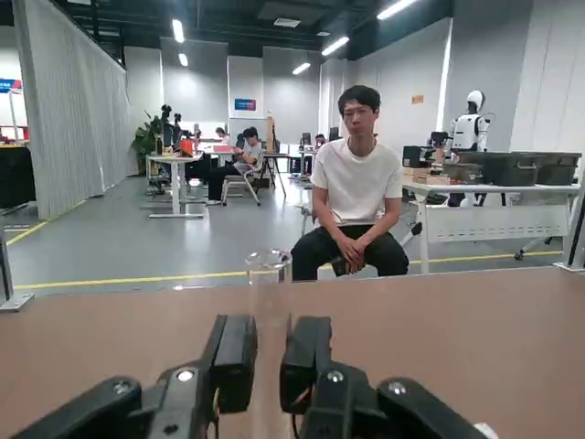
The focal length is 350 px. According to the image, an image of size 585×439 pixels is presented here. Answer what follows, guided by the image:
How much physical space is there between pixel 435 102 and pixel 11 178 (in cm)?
596.4

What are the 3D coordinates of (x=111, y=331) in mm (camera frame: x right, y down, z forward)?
(-251, 148, 481)

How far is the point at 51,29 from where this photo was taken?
13.278 ft

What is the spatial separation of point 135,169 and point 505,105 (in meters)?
6.530

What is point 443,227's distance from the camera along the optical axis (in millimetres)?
2478

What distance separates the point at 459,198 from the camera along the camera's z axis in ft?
12.683

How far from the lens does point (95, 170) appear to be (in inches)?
209.43

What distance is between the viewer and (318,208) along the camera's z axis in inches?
68.42

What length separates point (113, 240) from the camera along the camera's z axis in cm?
338.2

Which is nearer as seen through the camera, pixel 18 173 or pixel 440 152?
pixel 440 152

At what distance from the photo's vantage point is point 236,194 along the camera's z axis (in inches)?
237.86

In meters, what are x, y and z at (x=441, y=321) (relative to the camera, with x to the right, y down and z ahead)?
(0.223, 0.151, 0.540)

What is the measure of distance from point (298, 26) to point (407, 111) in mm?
2498

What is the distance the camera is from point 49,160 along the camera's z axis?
158.81 inches

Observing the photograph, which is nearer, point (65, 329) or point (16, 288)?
point (65, 329)

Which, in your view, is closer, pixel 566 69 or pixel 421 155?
pixel 421 155

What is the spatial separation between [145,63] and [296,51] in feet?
8.872
